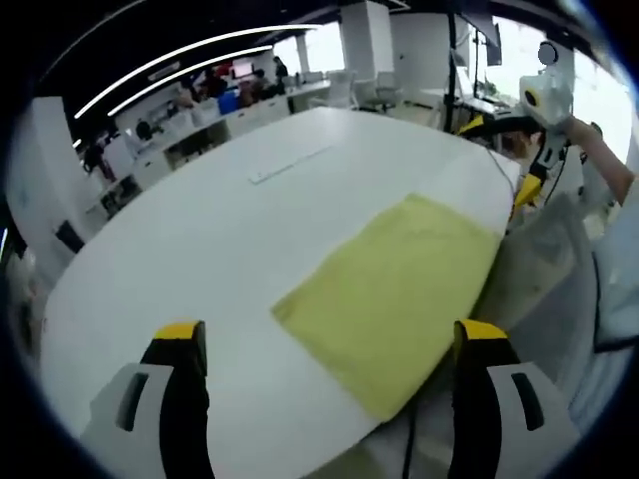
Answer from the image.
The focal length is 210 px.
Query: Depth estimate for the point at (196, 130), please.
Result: About 1.747 m.
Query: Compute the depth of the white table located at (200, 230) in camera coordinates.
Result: About 0.443 m.
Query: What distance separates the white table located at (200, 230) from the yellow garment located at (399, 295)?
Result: About 0.451 m.
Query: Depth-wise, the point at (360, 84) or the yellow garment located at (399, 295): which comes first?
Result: The yellow garment located at (399, 295).
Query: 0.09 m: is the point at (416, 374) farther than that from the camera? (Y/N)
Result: Y.
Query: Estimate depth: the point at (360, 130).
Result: About 0.765 m.
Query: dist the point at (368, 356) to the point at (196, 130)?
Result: About 2.467 m.
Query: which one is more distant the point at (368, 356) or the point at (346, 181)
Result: The point at (346, 181).
